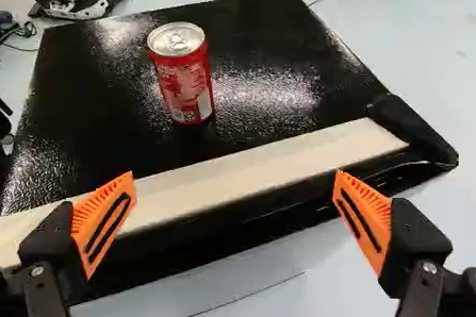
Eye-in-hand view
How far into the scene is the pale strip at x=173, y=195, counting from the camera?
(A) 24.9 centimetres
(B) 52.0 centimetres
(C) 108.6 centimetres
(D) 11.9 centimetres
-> (A)
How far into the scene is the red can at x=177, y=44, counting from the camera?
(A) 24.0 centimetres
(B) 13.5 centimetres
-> (A)
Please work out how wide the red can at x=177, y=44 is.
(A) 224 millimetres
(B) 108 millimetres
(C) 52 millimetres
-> (C)
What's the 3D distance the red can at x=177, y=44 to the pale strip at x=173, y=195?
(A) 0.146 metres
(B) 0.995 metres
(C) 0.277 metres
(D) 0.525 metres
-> (A)
